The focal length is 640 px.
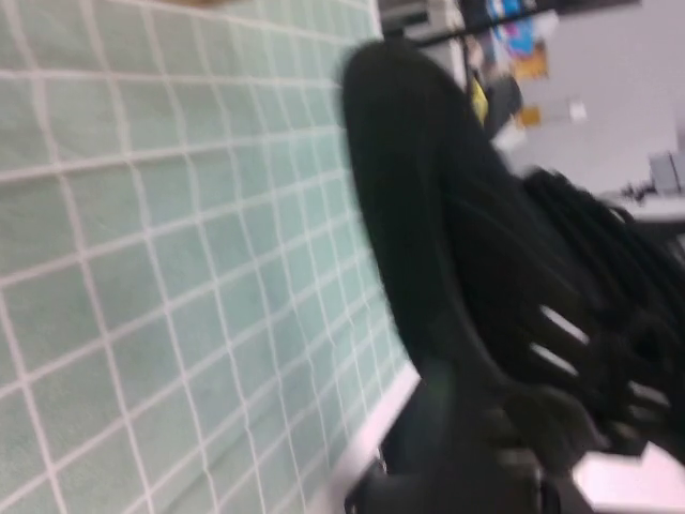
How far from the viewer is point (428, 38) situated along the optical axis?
867mm

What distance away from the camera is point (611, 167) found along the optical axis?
2.200 metres

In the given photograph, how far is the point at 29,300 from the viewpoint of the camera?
0.258 metres

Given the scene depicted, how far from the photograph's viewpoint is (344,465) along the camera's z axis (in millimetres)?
72

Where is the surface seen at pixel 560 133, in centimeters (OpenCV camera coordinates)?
(75.7, -45.5, 222.6)

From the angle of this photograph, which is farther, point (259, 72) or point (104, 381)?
point (259, 72)

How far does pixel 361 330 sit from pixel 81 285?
319mm

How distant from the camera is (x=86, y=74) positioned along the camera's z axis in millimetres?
297

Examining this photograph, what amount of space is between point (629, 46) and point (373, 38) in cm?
173.8

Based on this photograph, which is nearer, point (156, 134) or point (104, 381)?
point (104, 381)

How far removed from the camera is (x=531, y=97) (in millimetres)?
2229

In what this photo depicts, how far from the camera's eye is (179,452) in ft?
1.096

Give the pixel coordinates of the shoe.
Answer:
(471, 269)

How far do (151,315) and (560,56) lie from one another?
2.131 metres

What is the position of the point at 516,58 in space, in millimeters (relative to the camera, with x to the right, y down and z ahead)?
(470, -550, 1722)

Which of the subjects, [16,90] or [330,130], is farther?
[330,130]

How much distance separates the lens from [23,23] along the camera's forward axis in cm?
26.7

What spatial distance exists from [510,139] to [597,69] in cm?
76.1
